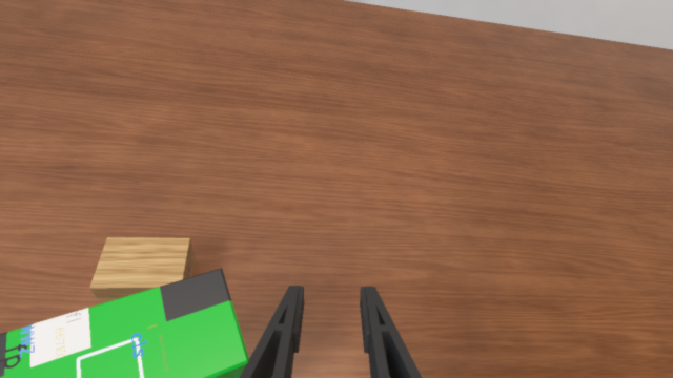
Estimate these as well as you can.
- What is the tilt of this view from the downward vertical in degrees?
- roughly 42°
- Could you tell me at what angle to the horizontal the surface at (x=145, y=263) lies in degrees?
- roughly 0°
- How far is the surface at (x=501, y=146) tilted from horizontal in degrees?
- roughly 0°
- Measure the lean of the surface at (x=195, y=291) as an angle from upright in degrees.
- roughly 90°
